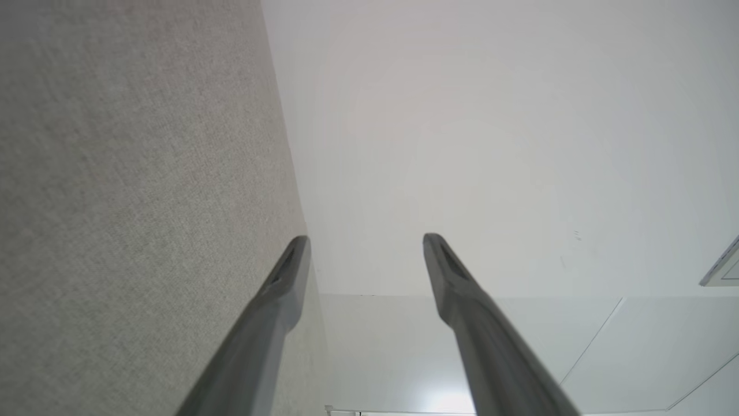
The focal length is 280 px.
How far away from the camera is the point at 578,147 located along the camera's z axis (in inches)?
19.06

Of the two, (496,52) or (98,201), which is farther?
(496,52)

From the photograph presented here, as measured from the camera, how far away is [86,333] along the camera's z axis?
0.402 feet

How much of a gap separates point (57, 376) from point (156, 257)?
0.065 meters

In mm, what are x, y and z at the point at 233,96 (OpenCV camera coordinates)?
(-107, -84, 227)

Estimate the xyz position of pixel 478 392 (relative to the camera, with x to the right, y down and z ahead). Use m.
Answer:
(0.025, 0.042, 0.061)

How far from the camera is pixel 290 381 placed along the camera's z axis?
1.110ft

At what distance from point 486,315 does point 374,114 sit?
1.453 feet

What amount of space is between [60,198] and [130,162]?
3.6cm

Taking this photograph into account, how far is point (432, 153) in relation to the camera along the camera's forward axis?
0.503 metres

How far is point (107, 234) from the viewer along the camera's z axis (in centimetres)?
13.2

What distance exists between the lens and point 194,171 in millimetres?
186

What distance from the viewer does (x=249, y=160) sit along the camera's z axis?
249 mm

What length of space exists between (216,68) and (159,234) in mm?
127

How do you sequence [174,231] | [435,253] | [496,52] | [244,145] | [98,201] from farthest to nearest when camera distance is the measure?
[496,52]
[244,145]
[174,231]
[98,201]
[435,253]

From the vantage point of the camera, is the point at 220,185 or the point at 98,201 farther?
the point at 220,185

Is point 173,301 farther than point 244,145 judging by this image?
No

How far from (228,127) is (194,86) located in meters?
0.041

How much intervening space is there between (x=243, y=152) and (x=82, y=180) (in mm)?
126

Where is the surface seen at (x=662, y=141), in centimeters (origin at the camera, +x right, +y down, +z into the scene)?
(50.9, -10.1, 46.1)

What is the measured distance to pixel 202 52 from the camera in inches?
7.54

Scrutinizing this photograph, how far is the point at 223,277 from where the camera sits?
0.706 feet

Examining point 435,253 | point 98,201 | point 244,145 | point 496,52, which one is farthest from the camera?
point 496,52
